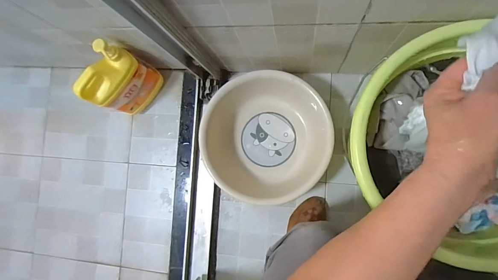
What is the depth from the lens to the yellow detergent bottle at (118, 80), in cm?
69.4
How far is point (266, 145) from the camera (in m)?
0.671
